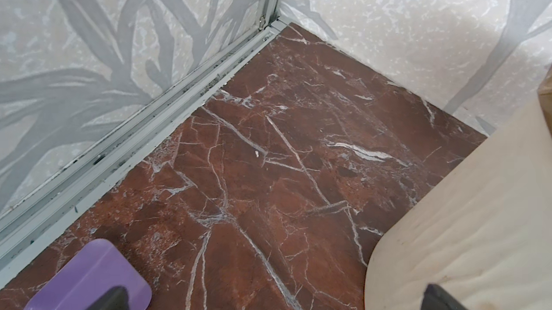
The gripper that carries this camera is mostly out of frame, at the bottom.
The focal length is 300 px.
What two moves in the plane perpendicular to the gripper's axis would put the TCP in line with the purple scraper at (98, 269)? 14.0 cm to the left, then 10.8 cm down
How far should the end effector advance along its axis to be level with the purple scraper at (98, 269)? around 10.2 cm
